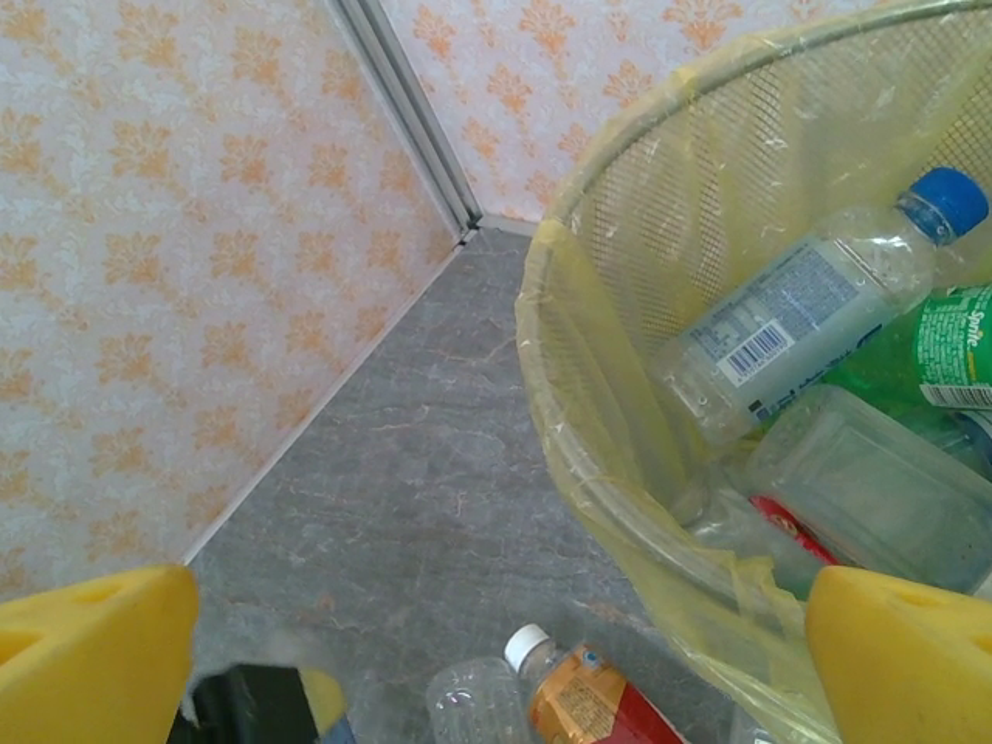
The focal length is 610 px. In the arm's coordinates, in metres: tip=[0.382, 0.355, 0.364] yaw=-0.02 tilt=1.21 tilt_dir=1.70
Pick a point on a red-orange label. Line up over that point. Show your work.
Red-orange label: at (586, 704)
Where the gripper would land: below the picture
Gap right in the picture ≈ -0.061 m
Gap up in the picture ≈ 0.049 m
Picture right, in the arm's axes = (cos(yaw), sin(yaw)) = (cos(-0.02), sin(-0.02)) = (1.000, -0.020)
Picture up, in the arm's axes = (-sin(yaw), cos(yaw)) = (0.020, 1.000)
Move = gap right × picture right + gap up × picture up = -0.061 × (1.000, -0.020) + 0.049 × (0.020, 1.000) = (-0.060, 0.050) m
Goal = tip + move = (0.382, 0.355) + (-0.060, 0.050) = (0.322, 0.405) m
Length of the move = √((-0.060)² + 0.050²) = 0.078 m
Lined up before moving (within 0.02 m)? 0.078 ≥ 0.02, so no
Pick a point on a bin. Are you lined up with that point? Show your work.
Bin: at (797, 124)
Where the gripper would land: below the picture
Gap right in the picture ≈ 0.112 m
Gap up in the picture ≈ 0.232 m
Picture right, in the arm's axes = (cos(yaw), sin(yaw)) = (cos(-0.02), sin(-0.02)) = (1.000, -0.020)
Picture up, in the arm's axes = (-sin(yaw), cos(yaw)) = (0.020, 1.000)
Move = gap right × picture right + gap up × picture up = 0.112 × (1.000, -0.020) + 0.232 × (0.020, 1.000) = (0.117, 0.230) m
Goal = tip + move = (0.382, 0.355) + (0.117, 0.230) = (0.499, 0.585) m
Length of the move = √(0.117² + 0.230²) = 0.258 m
Lined up (within 0.02 m)? 0.258 ≥ 0.02, so no
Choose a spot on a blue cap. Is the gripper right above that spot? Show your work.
Blue cap: at (949, 189)
Where the gripper would land: below the picture
Gap right in the picture ≈ 0.165 m
Gap up in the picture ≈ 0.201 m
Picture right, in the arm's axes = (cos(yaw), sin(yaw)) = (cos(-0.02), sin(-0.02)) = (1.000, -0.020)
Picture up, in the arm's axes = (-sin(yaw), cos(yaw)) = (0.020, 1.000)
Move = gap right × picture right + gap up × picture up = 0.165 × (1.000, -0.020) + 0.201 × (0.020, 1.000) = (0.169, 0.198) m
Goal = tip + move = (0.382, 0.355) + (0.169, 0.198) = (0.551, 0.553) m
Length of the move = √(0.169² + 0.198²) = 0.260 m
Lined up (within 0.02 m)? 0.260 ≥ 0.02, so no
